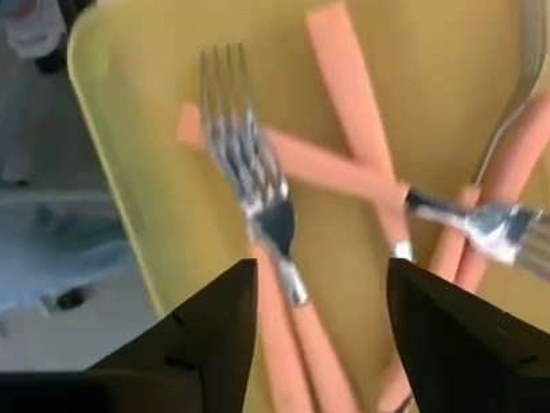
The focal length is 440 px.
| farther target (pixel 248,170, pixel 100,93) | pixel 248,170 |
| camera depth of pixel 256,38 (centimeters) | 20.2 |
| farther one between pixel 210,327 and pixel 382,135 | pixel 382,135 |
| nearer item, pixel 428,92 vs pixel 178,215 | pixel 428,92 |
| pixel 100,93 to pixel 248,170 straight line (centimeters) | 6.9 |
